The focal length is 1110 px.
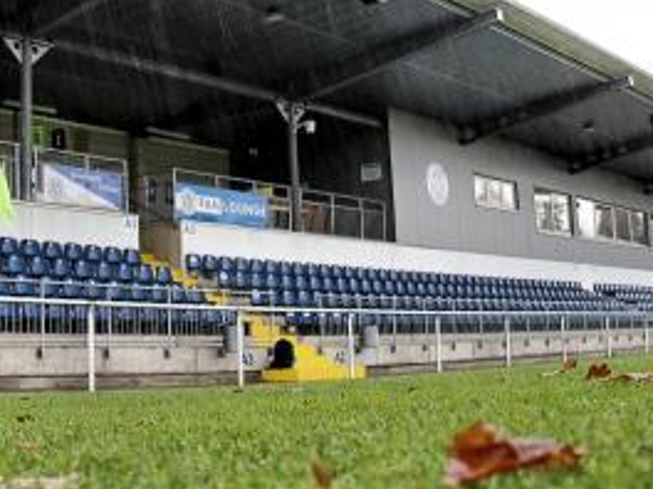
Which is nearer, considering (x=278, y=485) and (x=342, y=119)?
(x=278, y=485)

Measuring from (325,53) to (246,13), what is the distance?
3.47 m

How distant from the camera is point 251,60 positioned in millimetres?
25193

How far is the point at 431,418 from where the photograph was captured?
395 centimetres

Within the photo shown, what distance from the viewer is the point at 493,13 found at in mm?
23343

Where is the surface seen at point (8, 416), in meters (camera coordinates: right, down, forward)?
(-1.73, 0.94, 5.99)

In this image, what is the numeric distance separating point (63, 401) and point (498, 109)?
83.6 feet

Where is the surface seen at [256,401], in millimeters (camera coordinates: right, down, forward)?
(-423, 926, 6662)

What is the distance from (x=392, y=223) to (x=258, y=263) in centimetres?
684

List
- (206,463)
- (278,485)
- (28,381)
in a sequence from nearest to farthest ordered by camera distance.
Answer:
(278,485)
(206,463)
(28,381)

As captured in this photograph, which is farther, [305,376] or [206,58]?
[206,58]

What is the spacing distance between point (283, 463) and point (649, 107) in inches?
1300

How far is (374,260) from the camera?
1105 inches

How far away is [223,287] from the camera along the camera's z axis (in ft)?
73.5

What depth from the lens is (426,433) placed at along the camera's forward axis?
3.25 m

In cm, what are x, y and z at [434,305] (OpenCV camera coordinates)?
(229, 129, 2469)

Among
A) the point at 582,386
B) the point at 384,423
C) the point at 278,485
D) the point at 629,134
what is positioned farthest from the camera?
the point at 629,134

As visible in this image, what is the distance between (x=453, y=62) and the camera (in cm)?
2687

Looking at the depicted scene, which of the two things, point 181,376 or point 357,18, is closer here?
point 181,376

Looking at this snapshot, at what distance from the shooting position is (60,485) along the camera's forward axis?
2.21 m

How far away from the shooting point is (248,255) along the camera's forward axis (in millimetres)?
24122

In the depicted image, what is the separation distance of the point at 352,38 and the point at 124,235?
7194 millimetres

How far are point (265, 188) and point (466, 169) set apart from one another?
8.52 m
